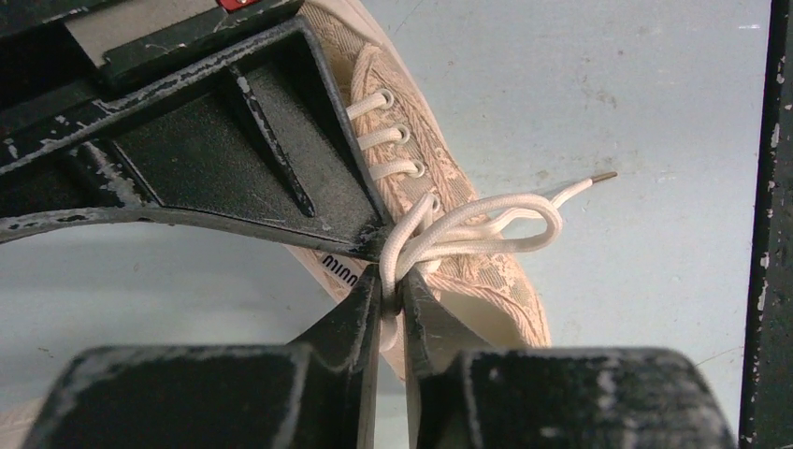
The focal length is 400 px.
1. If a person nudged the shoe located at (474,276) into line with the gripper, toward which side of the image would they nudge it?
Left
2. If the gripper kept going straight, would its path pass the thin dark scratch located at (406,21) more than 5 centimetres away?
No
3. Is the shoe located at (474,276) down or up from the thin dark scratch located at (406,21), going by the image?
Down
